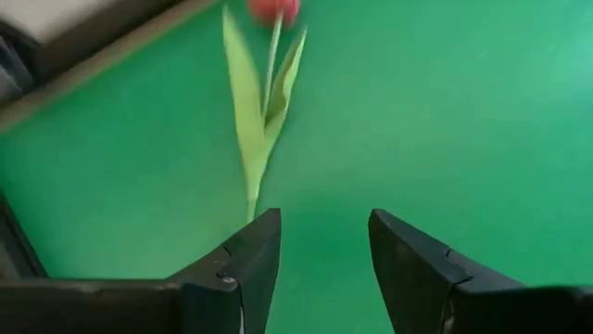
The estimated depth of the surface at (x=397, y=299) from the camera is 3in.
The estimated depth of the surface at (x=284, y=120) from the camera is 9in.
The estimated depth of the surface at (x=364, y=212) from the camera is 8in.
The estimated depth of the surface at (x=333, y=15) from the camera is 9in.
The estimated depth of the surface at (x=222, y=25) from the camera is 9in.
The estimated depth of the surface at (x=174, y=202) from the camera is 9in.
